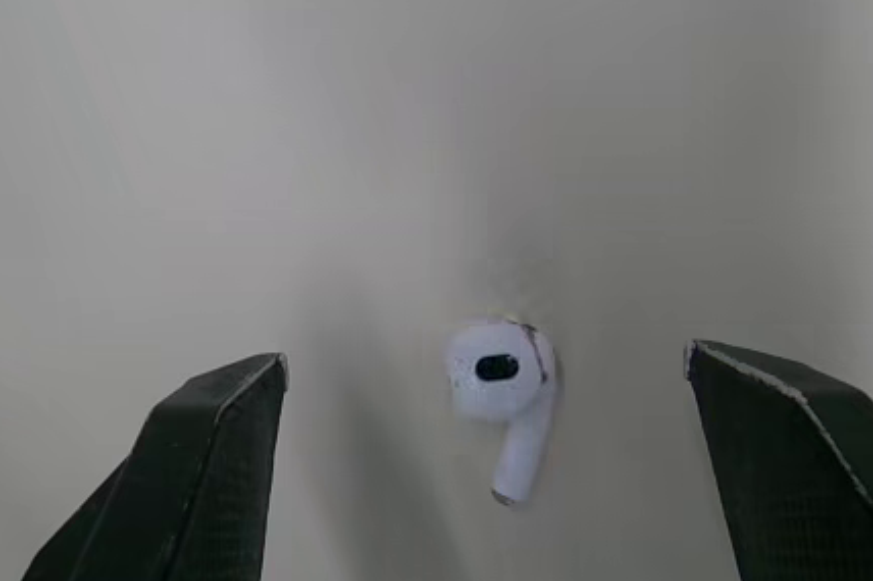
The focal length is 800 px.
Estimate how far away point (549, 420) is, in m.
0.124
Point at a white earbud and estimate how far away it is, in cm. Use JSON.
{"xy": [500, 361], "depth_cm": 12.2}
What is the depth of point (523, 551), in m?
0.131
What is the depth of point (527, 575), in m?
0.132
